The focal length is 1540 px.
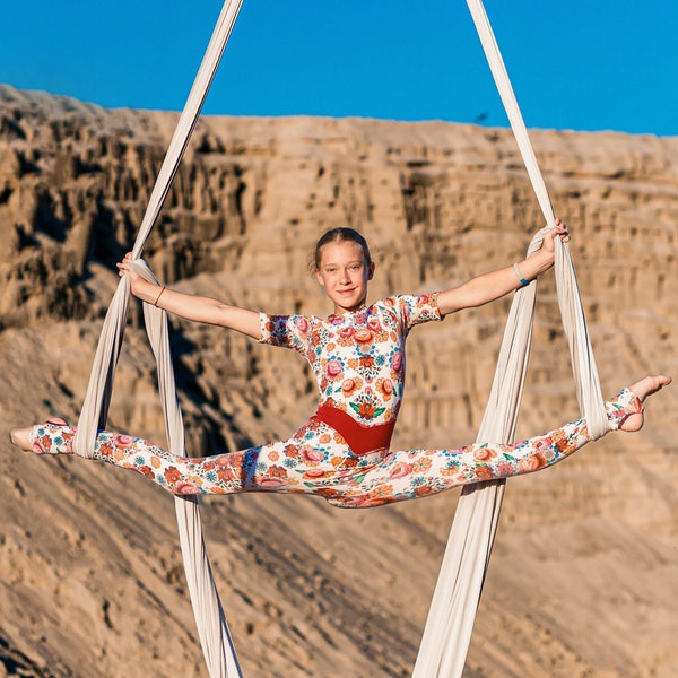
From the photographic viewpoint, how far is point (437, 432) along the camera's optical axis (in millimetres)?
29312

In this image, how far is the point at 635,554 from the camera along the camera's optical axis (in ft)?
97.6

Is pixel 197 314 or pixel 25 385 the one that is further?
pixel 25 385

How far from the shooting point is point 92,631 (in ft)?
68.3

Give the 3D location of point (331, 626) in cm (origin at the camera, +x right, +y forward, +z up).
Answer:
(-11, 2392, -447)

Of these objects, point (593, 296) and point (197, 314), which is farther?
point (593, 296)

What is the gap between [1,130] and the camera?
2653cm

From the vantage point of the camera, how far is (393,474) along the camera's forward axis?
23.9 feet

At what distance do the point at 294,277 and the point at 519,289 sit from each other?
22.0m

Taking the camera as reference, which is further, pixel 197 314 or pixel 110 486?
pixel 110 486

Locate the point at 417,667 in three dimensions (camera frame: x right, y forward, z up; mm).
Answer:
(380, 7453, -1590)

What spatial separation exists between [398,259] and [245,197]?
3221 millimetres

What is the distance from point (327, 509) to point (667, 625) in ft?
22.4

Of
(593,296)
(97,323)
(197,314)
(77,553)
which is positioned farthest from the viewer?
(593,296)

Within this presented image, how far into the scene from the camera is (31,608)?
67.8 ft

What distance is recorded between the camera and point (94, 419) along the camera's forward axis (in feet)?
24.7

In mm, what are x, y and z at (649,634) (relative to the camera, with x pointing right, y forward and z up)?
(5693, 28250, -5424)

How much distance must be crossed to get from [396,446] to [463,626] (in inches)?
817

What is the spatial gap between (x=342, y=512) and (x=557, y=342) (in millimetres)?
6206

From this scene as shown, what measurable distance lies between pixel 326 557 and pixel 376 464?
1899 cm

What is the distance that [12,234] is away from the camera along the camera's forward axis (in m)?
25.7

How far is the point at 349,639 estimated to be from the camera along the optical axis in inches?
936

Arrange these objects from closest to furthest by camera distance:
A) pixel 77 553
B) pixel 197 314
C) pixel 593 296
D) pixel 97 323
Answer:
pixel 197 314
pixel 77 553
pixel 97 323
pixel 593 296
